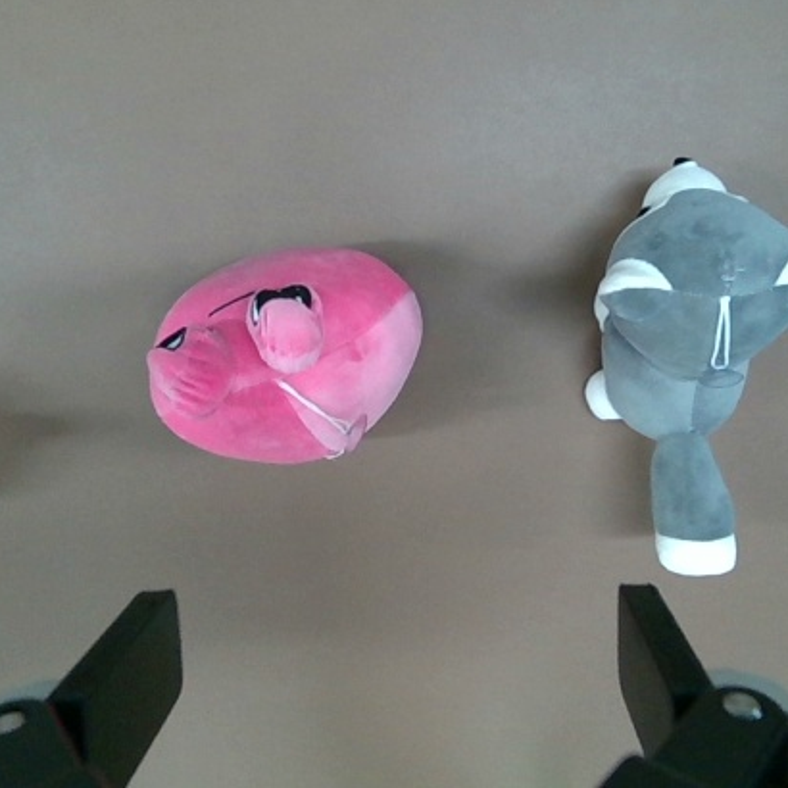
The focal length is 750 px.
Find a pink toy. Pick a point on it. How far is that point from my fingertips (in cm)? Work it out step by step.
Where the fingertips would meet: pixel (399, 600), depth ≈ 16.4 cm
Pink toy: pixel (283, 354), depth ≈ 40.3 cm
Forward = object depth − fingertip depth = 40.3 − 16.4 = 23.9 cm
Right of the fingertips ≈ -7.9 cm
Down from the fingertips ≈ -4.6 cm
Total distance = √(forward² + right² + down²) = √(23.9² + (-7.9)² + (-4.6)²) = 25.6 cm
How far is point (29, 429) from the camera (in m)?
0.613
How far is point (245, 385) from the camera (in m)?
0.442
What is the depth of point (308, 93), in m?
0.555
